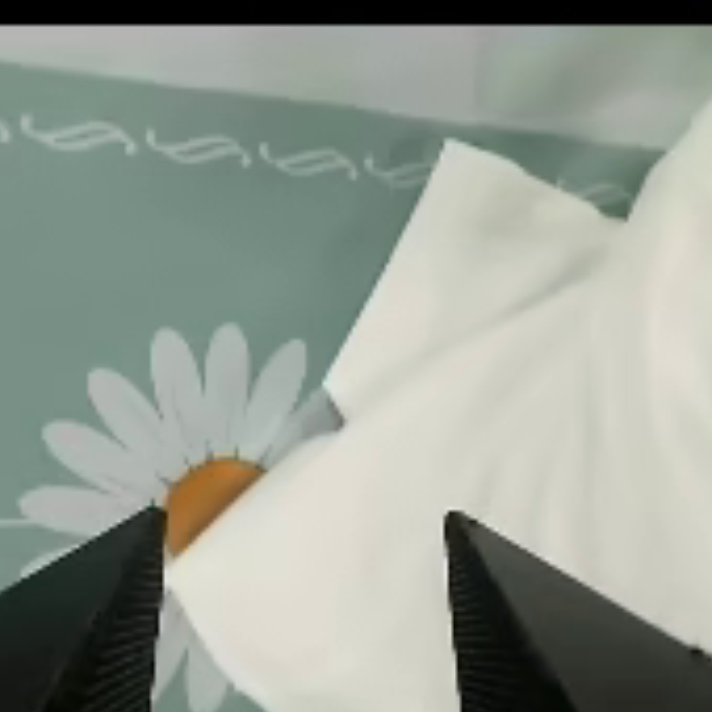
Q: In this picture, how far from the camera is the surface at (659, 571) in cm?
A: About 32.5 centimeters
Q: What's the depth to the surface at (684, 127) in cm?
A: About 36.4 centimeters
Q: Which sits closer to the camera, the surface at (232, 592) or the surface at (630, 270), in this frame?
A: The surface at (232, 592)
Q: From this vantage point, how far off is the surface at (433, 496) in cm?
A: About 31.4 centimeters
